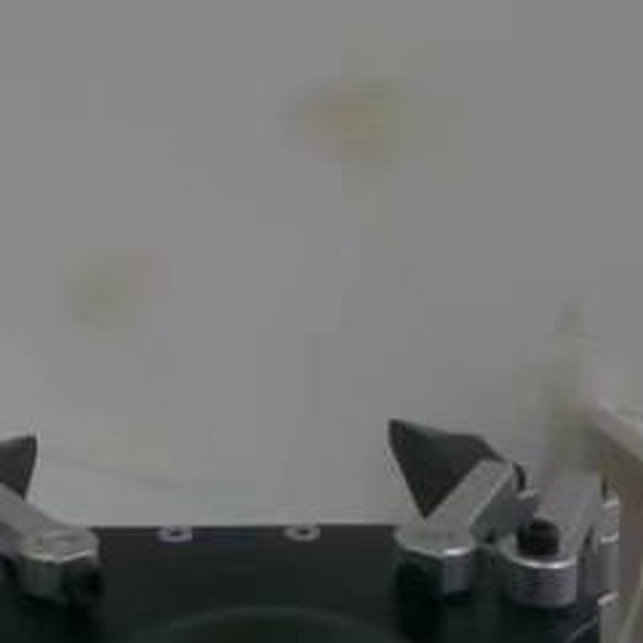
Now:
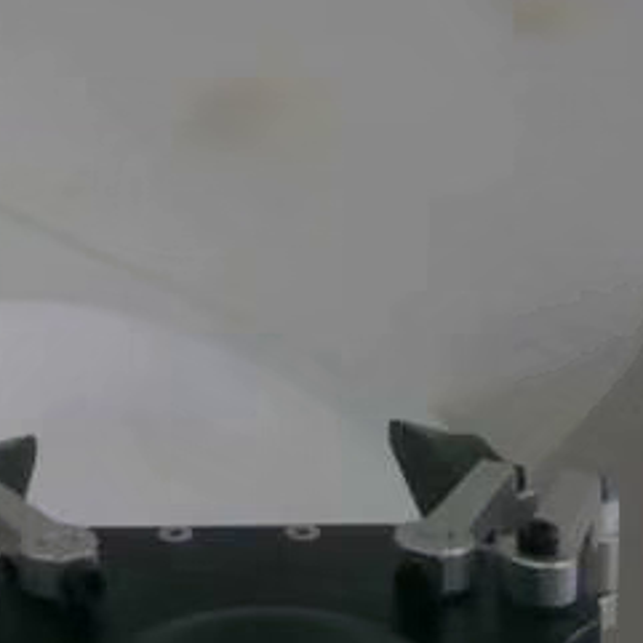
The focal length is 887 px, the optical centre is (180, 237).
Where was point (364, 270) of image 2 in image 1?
[263, 411]
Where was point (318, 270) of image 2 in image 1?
[220, 419]
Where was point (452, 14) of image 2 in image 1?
[289, 159]
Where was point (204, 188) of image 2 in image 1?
[93, 362]
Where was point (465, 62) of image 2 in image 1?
[312, 200]
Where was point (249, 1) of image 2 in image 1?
[98, 185]
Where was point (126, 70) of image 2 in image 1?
out of view
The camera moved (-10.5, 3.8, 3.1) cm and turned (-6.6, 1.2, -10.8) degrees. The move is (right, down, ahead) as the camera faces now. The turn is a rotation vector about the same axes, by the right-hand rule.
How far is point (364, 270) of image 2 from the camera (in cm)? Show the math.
Same point in image 1: (263, 411)
Lens distortion: small
Corrected for the turn = (263, 411) rotated by (6.6, -1.2, 10.8) degrees = (219, 318)
Disparity in x = 219 - 364 = -145 px
Pixels from centre = 219 - 180 = 39 px
Depth = (focal length * move right - pixels from centre * move ahead) / disparity = (887 * (-10.5) - 39 * 3.1) / (-145) = (-9313.5 - 120.9) / (-145) = -9434.4 / (-145) = 65.1 cm
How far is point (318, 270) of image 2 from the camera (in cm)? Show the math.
Same point in image 1: (220, 419)
Lens distortion: small
Corrected for the turn = (220, 419) rotated by (6.6, -1.2, 10.8) degrees = (176, 318)
Disparity in x = 176 - 318 = -142 px
Pixels from centre = 176 - 180 = -4 px
Depth = (focal length * move right - pixels from centre * move ahead) / disparity = (887 * (-10.5) - (-4) * 3.1) / (-142) = (-9313.5 - (-12.4)) / (-142) = -9301.1 / (-142) = 65.5 cm
